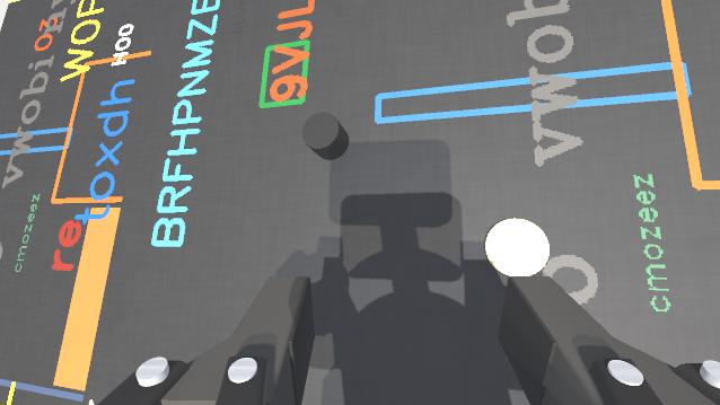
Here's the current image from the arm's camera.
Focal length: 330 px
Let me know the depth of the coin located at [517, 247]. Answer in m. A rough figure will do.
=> 0.13 m, roughly.
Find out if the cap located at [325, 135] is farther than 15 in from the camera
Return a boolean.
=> false
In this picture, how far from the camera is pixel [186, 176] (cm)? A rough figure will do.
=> It's roughly 19 cm from the lens.
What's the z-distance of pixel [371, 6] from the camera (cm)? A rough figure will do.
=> 18 cm, roughly.
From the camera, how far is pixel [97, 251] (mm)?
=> Its depth is about 197 mm.
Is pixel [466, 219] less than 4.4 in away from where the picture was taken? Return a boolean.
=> false
